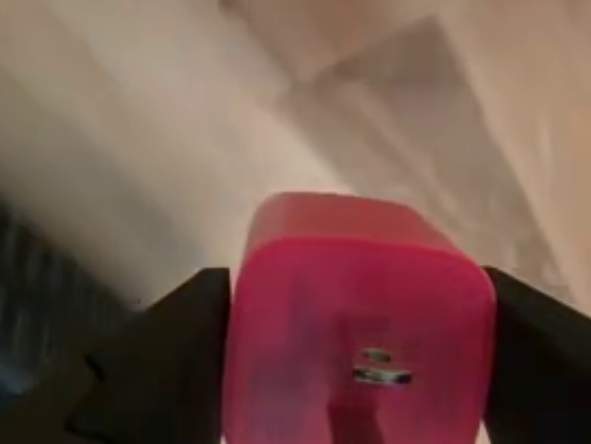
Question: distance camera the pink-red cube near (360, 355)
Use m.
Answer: 0.092 metres

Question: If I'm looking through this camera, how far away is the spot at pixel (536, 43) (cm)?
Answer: 15.3 centimetres

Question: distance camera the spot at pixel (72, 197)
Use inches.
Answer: 6.9 inches

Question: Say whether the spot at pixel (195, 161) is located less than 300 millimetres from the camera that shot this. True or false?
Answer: true

